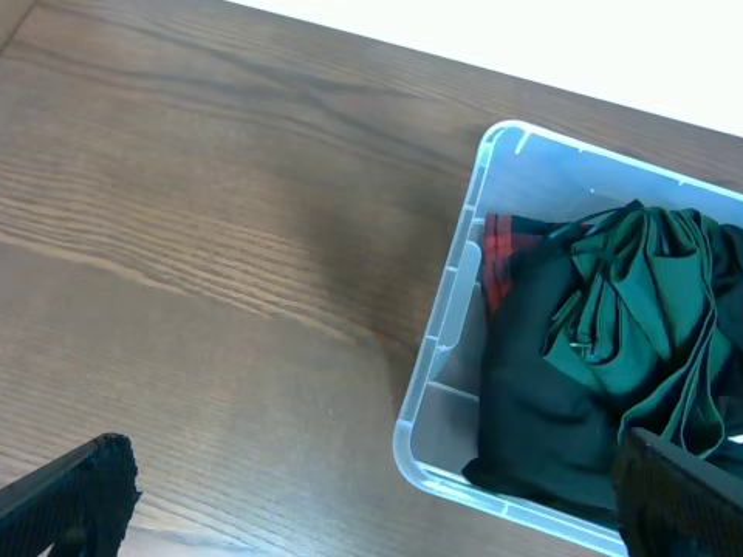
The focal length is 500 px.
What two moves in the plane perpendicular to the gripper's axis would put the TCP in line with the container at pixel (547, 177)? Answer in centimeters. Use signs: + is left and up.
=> (-15.6, -3.7)
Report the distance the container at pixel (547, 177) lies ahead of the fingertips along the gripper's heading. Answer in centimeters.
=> 34.7
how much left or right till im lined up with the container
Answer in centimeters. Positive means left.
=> -15.6
